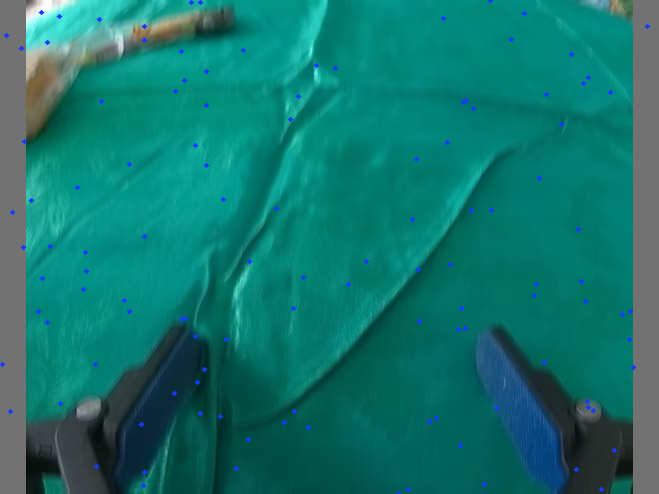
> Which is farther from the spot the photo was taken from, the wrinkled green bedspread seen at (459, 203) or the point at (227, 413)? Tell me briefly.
Farther: the wrinkled green bedspread seen at (459, 203)
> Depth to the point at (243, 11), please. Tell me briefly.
Roughly 282 mm from the viewpoint.
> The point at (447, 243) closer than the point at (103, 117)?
yep
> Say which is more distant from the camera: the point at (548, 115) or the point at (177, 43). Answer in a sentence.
I think the point at (177, 43).
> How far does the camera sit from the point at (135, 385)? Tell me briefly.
Close to 80 mm.
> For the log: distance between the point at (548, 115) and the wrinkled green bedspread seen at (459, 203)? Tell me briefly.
Just about 106 mm.
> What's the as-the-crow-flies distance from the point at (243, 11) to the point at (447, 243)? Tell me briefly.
Roughly 280 mm in a straight line.
